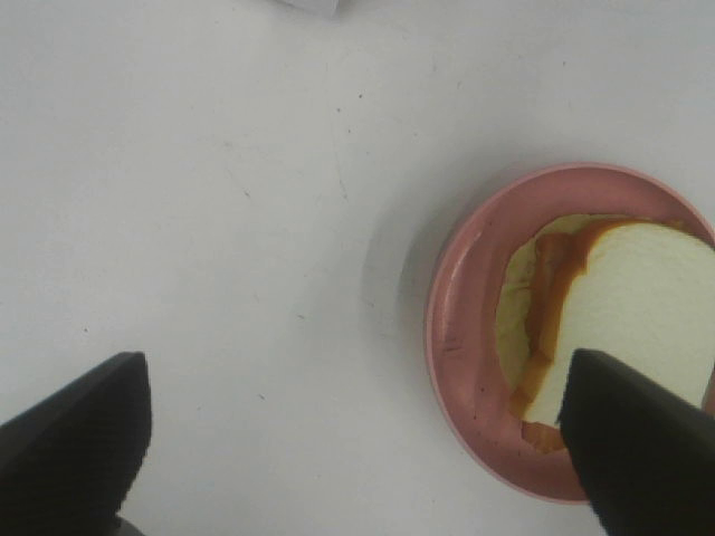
how much to nudge the hand left or right for the plate at <458, 334>
Give it in centimetres. Round it. 7 centimetres to the right
What's the forward offset of the plate at <458, 334> from the fingertips along the tool axis (centimetres)? Round it. about 21 centimetres
